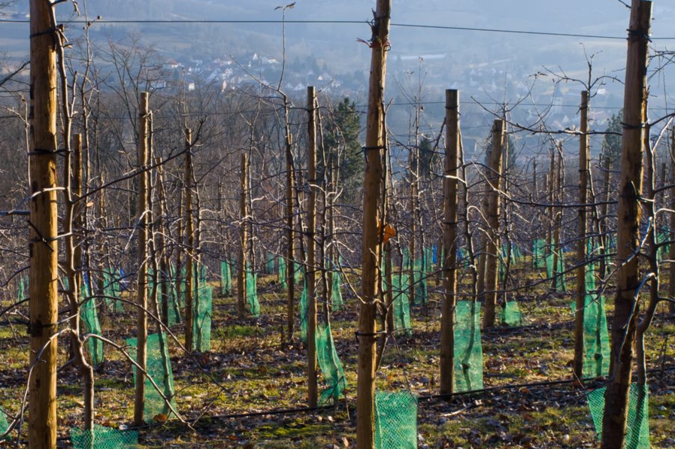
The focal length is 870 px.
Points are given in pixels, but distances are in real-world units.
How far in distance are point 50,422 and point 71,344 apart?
110 centimetres

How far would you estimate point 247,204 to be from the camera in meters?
20.4

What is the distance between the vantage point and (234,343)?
17.9 m

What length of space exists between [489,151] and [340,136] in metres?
7.03

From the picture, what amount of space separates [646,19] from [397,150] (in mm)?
76162

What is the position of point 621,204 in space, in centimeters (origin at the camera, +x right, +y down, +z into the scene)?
(201, -13, 666)

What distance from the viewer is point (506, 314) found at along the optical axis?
62.3ft

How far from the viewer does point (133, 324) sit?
2094 centimetres

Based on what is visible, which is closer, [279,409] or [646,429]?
[646,429]

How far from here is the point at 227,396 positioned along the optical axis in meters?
13.0

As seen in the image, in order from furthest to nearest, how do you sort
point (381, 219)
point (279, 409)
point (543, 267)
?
point (543, 267) > point (279, 409) > point (381, 219)

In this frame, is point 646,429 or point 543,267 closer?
point 646,429

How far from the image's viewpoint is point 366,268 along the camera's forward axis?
611 cm

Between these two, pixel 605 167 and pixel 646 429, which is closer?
pixel 646 429

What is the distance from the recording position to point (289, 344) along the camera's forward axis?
1699cm

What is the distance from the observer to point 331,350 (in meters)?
12.0

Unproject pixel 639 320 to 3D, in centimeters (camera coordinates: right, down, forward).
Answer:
(217, 72, 670)

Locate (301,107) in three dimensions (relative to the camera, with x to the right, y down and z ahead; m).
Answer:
(-0.51, -1.54, 11.71)

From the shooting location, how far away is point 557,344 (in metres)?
17.4

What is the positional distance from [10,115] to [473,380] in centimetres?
748

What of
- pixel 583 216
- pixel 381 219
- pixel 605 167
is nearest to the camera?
pixel 381 219

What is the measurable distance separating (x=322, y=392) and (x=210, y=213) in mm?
4169

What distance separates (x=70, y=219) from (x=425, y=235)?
23657 mm
